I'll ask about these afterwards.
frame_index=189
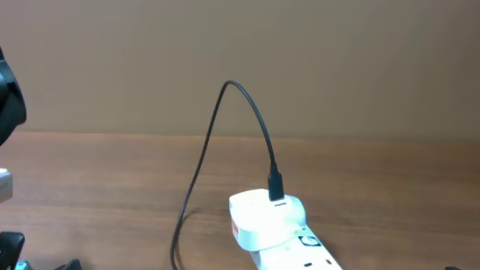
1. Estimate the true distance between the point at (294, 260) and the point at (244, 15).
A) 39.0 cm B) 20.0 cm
A
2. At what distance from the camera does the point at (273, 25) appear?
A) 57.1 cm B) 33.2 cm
A
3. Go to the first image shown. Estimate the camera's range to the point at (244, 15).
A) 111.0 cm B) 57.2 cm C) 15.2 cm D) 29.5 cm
B
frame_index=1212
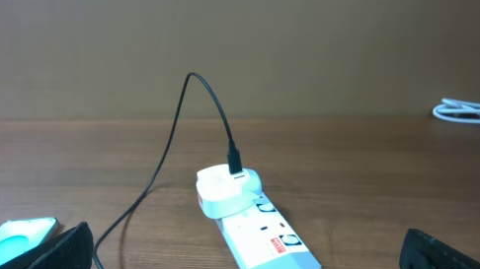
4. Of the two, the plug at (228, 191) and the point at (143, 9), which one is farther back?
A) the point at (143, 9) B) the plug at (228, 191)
A
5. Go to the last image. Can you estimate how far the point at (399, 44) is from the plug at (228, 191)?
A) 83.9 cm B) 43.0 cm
B
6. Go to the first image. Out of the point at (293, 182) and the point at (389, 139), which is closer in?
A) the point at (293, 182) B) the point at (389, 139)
A
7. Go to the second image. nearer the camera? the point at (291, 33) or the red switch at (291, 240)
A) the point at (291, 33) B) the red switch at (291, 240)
B
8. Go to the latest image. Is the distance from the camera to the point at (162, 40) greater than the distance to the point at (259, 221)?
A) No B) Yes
B
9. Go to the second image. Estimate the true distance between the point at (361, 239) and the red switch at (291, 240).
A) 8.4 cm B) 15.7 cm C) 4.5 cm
A
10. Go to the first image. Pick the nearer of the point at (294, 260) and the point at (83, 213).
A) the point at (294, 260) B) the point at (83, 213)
A
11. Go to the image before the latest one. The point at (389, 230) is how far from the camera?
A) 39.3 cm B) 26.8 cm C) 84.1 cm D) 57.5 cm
A
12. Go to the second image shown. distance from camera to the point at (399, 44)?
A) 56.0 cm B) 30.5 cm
A
